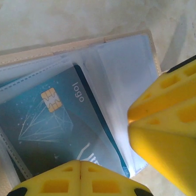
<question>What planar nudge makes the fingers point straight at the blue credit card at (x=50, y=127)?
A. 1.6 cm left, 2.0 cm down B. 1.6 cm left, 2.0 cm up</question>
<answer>B</answer>
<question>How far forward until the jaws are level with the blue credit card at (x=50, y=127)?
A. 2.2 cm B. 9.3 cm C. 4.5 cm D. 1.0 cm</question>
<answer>D</answer>
